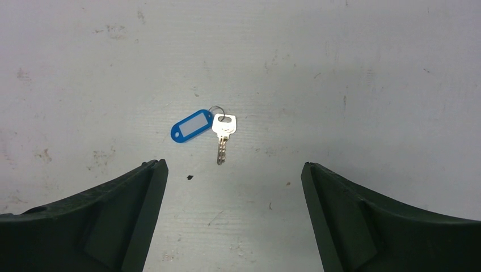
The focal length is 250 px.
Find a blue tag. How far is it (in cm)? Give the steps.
Location: (195, 124)
Edge pixels: (172, 137), (212, 115)
Size in pixels = √((212 - 172)² + (137 - 115)²) = 46 px
Actual size ≈ 4.9 cm
Depth = focal length · actual size / size in pixels = 250 · 4.9 / 46 = 26.6 cm
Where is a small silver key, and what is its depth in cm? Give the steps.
Location: (224, 127)
Edge pixels: (224, 114), (224, 161)
Size in pixels = 161 - 114 = 47 px
Actual size ≈ 4.8 cm
Depth = focal length · actual size / size in pixels = 250 · 4.8 / 47 = 25.5 cm
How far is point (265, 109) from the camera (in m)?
0.26
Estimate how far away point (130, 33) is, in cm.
27.2
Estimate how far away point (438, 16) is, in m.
0.24
